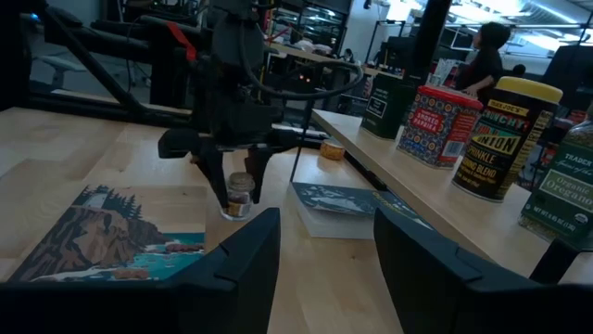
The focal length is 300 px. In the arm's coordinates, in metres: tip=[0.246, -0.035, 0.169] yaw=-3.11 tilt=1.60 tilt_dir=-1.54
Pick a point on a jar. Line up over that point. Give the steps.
Jar: at (239, 184)
Spot straight below the gripper: below the picture
Offset right in the picture ≈ -0.065 m
Offset up in the picture ≈ 0.281 m
Picture right, in the arm's axes = (cos(yaw), sin(yaw)) = (cos(-3.11), sin(-3.11)) = (-1.000, -0.032)
Picture up, in the arm's axes = (-sin(yaw), cos(yaw)) = (0.032, -1.000)
Move = offset right × picture right + offset up × picture up = -0.065 × (-1.000, -0.032) + 0.281 × (0.032, -1.000) = (0.074, -0.279) m
New position = tip + move = (0.246, -0.035) + (0.074, -0.279) = (0.320, -0.314) m
Length of the move = √(0.074² + (-0.279)²) = 0.289 m
Lined up before the move (within 0.02 m)? 0.289 ≥ 0.02, so no
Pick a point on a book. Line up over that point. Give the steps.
Book: at (336, 209)
Spot straight below the gripper: below the picture
Offset right in the picture ≈ 0.083 m
Offset up in the picture ≈ 0.322 m
Picture right, in the arm's axes = (cos(yaw), sin(yaw)) = (cos(-3.11), sin(-3.11)) = (-1.000, -0.032)
Picture up, in the arm's axes = (-sin(yaw), cos(yaw)) = (0.032, -1.000)
Move = offset right × picture right + offset up × picture up = 0.083 × (-1.000, -0.032) + 0.322 × (0.032, -1.000) = (-0.073, -0.325) m
New position = tip + move = (0.246, -0.035) + (-0.073, -0.325) = (0.173, -0.360) m
Length of the move = √((-0.073)² + (-0.325)²) = 0.333 m
Lined up before the move (within 0.02 m)? 0.333 ≥ 0.02, so no
